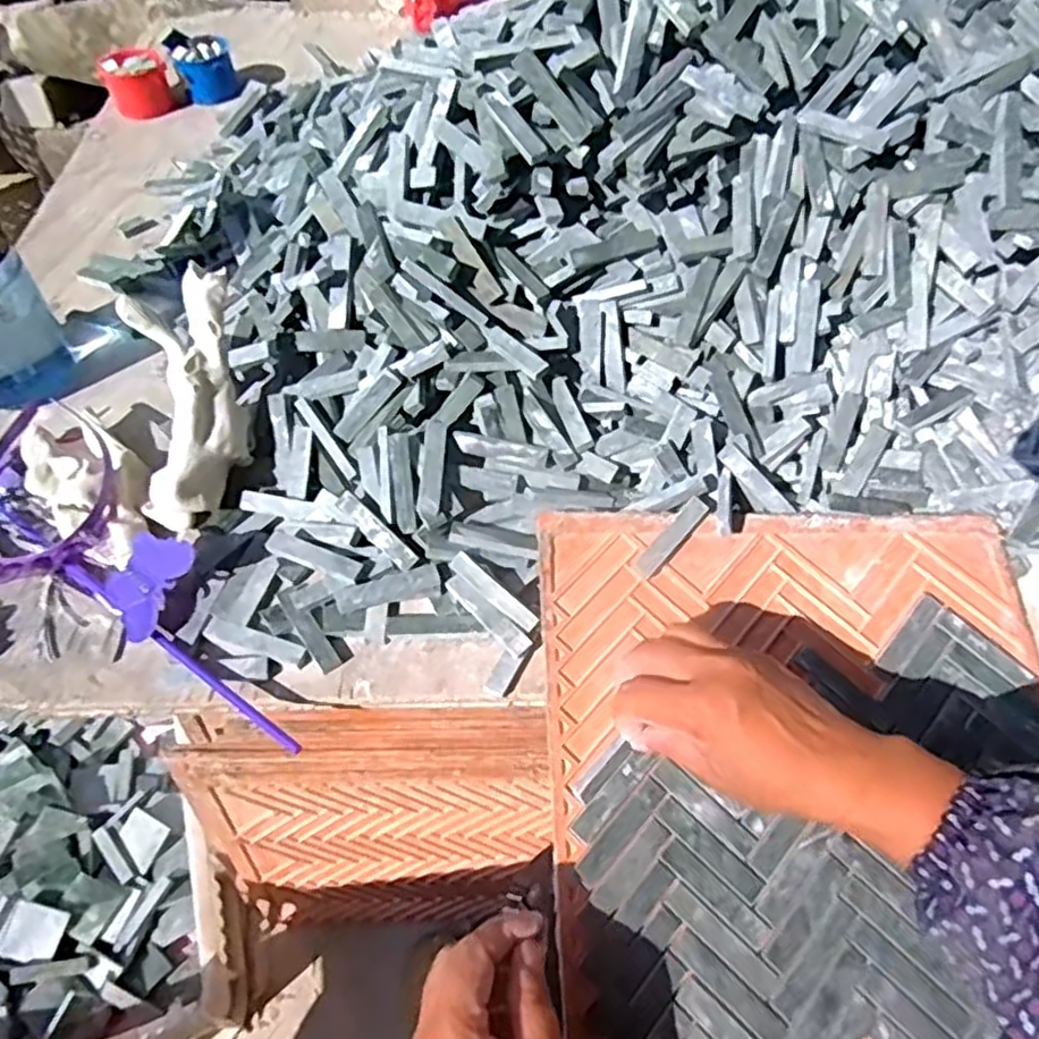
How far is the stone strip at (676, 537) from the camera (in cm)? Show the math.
Edges: (704, 501), (640, 574)
True size ≈ 6.1 cm
Size in pixels = √((704 − 640)² + (574 − 501)²) = 97 px
Focal length ≈ 760 px
Depth = focal length × true size ÷ size in pixels = 760 × 6.1 ÷ 97 = 47.8 cm
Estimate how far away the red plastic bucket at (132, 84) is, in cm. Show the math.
Edges: (124, 48), (148, 120)
True size ≈ 8.2 cm
Size in pixels = √((148 − 124)² + (120 − 48)²) = 76 px
Depth = focal length × true size ÷ size in pixels = 760 × 8.2 ÷ 76 = 82.0 cm
